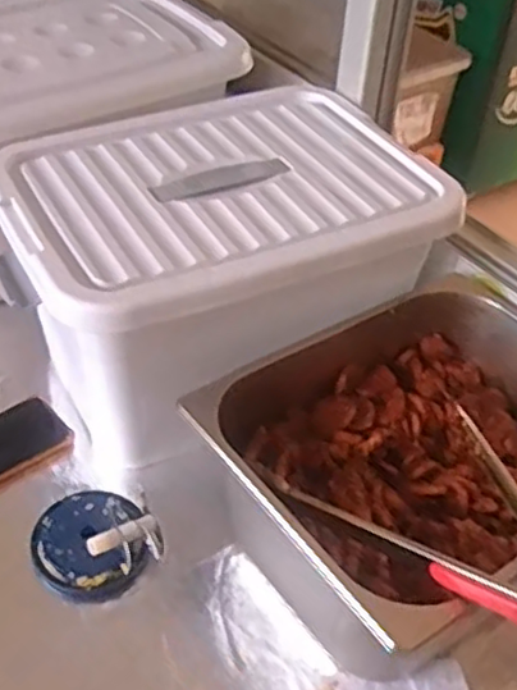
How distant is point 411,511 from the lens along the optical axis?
69.3 centimetres

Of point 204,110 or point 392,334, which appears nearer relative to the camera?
point 392,334

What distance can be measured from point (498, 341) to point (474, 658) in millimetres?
294

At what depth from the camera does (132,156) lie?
0.802 m

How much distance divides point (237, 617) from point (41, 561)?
18.1 centimetres

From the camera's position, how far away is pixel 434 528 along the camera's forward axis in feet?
2.213

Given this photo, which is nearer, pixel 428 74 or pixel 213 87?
pixel 213 87

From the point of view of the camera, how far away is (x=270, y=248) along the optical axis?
68.3cm

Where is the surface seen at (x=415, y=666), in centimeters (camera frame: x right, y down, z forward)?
(12.4, 25.5, 64.3)

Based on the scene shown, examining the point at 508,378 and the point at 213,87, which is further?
the point at 213,87

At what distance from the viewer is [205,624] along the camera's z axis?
0.672 m

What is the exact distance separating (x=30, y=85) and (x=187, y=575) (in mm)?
560

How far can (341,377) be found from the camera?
75.7cm

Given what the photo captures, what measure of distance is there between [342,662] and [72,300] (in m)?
0.357

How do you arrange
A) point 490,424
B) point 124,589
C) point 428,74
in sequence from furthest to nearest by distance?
point 428,74 > point 490,424 > point 124,589

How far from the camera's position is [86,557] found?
2.261 ft

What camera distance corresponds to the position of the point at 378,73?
0.896 meters

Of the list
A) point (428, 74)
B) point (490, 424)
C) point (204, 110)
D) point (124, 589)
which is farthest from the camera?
point (428, 74)

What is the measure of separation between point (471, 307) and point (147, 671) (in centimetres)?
43.5

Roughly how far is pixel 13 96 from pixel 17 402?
0.334 m

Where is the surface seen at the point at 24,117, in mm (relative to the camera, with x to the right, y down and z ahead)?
(-247, -241, 846)

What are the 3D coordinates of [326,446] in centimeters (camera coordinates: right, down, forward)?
(6.0, 8.9, 71.7)

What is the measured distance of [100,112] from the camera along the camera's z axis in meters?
0.868
